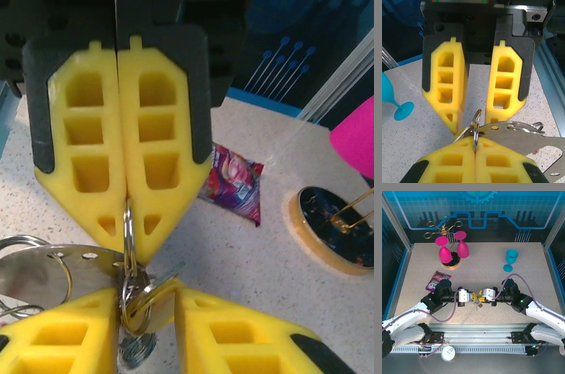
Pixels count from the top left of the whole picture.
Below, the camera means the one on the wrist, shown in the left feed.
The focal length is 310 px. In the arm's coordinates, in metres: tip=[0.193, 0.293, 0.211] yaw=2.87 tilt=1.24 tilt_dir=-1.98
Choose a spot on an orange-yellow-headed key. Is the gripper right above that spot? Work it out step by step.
Orange-yellow-headed key: at (160, 298)
Where the gripper would land: (147, 303)
Offset right in the image: about 0.003 m
Offset up in the image: about 0.001 m
Image right, in the arm's axes = (cos(yaw), sin(yaw)) = (cos(2.87), sin(2.87)) = (-0.963, 0.268)
Image up, in the arm's axes = (-sin(yaw), cos(yaw)) = (-0.268, -0.963)
Move = offset right * image right + offset up * image up = 0.003 * (-0.963, 0.268) + 0.001 * (-0.268, -0.963) = (-0.003, 0.000) m
Goal = tip + move = (0.193, 0.293) + (-0.003, 0.000) = (0.190, 0.293) m
Distance to move = sqrt((-0.003)^2 + 0.000^2) = 0.003 m
Lined up (within 0.02 m)? 0.003 < 0.02, so yes
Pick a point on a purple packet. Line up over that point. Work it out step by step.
Purple packet: at (236, 182)
Where the gripper would land: (147, 303)
Offset right in the image: about 0.202 m
Offset up in the image: about 0.268 m
Image right, in the arm's axes = (cos(yaw), sin(yaw)) = (cos(2.87), sin(2.87)) = (-0.963, 0.268)
Image up, in the arm's axes = (-sin(yaw), cos(yaw)) = (-0.268, -0.963)
Move = offset right * image right + offset up * image up = 0.202 * (-0.963, 0.268) + 0.268 * (-0.268, -0.963) = (-0.266, -0.204) m
Goal = tip + move = (0.193, 0.293) + (-0.266, -0.204) = (-0.073, 0.089) m
Distance to move = sqrt((-0.266)^2 + (-0.204)^2) = 0.335 m
Lined up before moving (within 0.02 m)? 0.335 >= 0.02, so no
